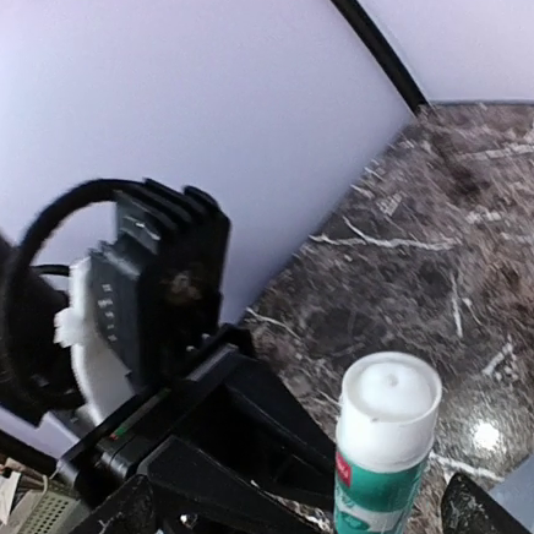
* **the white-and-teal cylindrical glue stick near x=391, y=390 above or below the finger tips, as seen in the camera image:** above
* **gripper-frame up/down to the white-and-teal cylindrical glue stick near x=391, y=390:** 3.2 centimetres up
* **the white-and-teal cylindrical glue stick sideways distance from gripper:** 1.9 centimetres to the right
